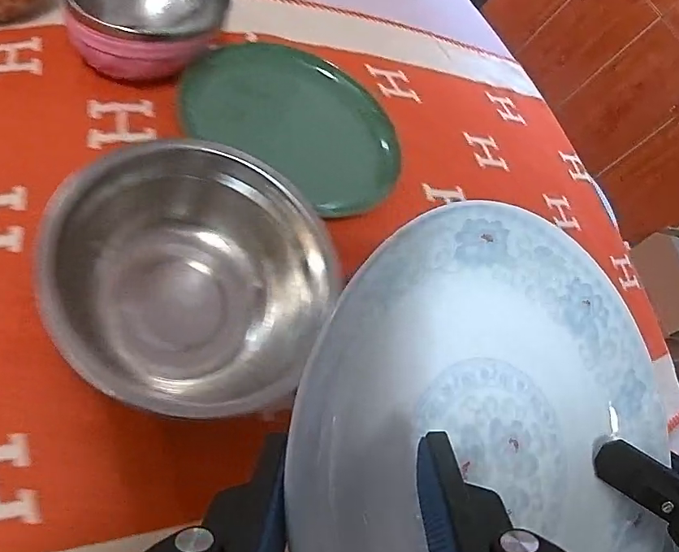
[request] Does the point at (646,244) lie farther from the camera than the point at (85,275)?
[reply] yes
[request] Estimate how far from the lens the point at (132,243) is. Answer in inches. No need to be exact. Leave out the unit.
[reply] 10
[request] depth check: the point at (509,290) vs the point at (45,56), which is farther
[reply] point at (45,56)
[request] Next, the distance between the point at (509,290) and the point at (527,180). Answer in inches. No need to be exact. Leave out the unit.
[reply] 15
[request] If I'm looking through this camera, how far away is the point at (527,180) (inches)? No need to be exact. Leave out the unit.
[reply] 20
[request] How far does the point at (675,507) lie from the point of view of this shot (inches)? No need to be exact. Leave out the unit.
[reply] 6
